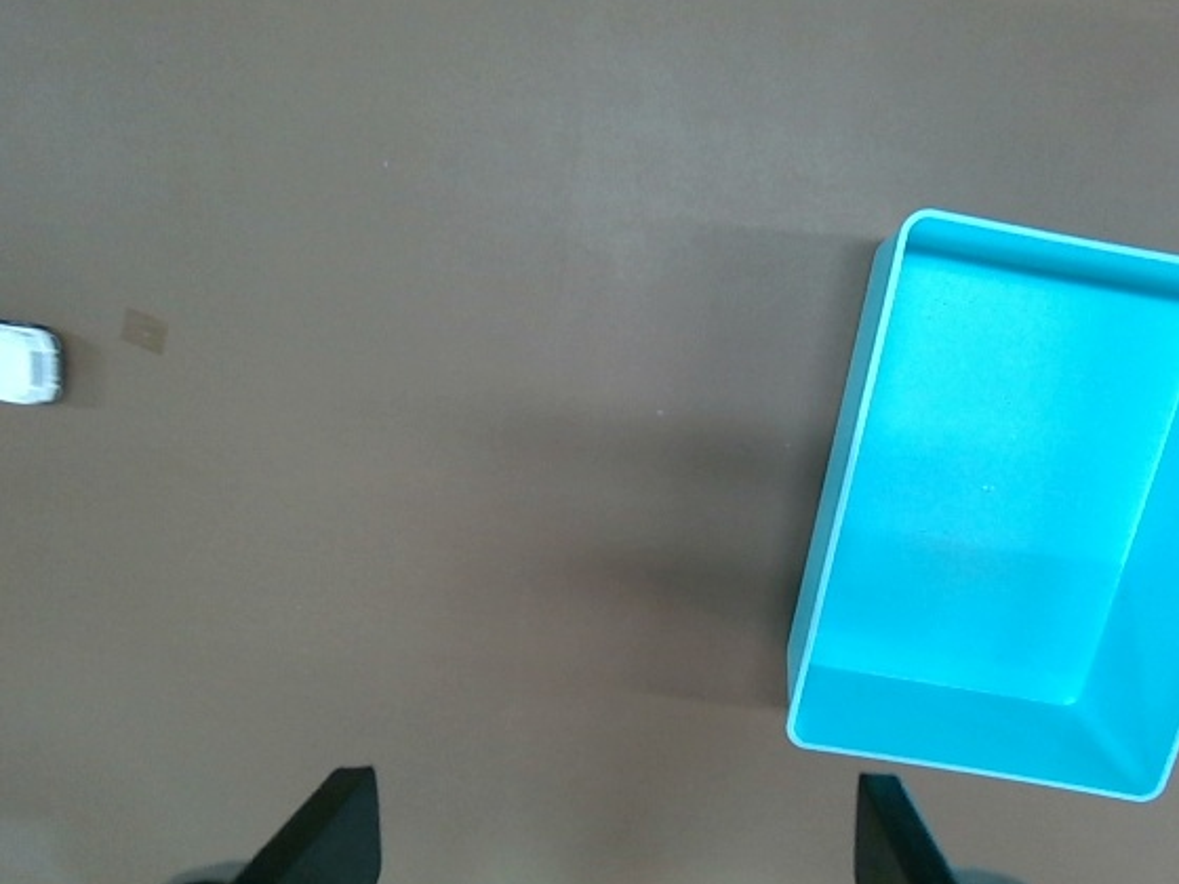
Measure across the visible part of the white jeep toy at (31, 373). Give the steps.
Actual span ≈ 5.1 cm
Edge pixels: (31, 327), (31, 405)
Span in the image = 405 − 327 = 78 px
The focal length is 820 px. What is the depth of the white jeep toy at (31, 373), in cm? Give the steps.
Depth = focal length × actual span ÷ span in the image = 820 × 5.1 ÷ 78 = 53.6 cm
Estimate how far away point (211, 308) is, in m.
0.540
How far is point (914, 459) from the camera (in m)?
0.554
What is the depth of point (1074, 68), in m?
0.490
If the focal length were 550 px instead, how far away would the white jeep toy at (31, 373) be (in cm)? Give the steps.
Depth = focal length × actual span ÷ span in the image = 550 × 5.1 ÷ 78 = 36.0 cm
